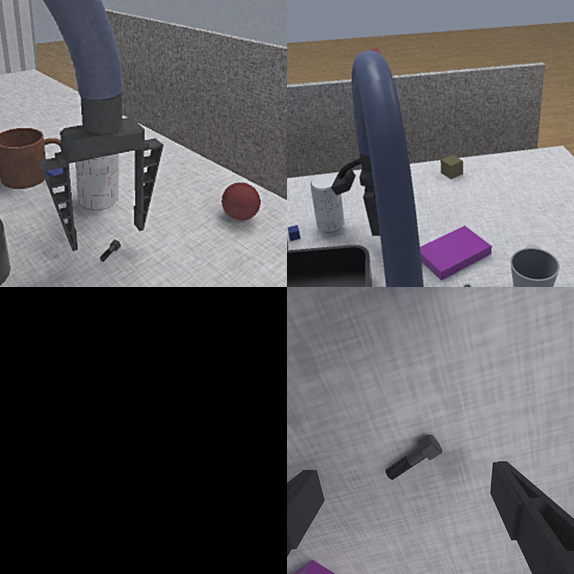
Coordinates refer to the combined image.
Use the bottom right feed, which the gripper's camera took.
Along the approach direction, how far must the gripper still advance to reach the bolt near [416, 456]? 2.1 centimetres
